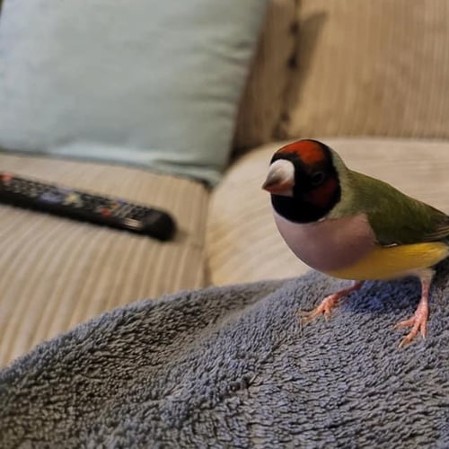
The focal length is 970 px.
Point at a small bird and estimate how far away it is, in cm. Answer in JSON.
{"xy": [357, 225], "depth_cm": 43.3}
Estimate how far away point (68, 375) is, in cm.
41.6
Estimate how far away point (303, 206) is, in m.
0.422
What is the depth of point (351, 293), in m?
0.482
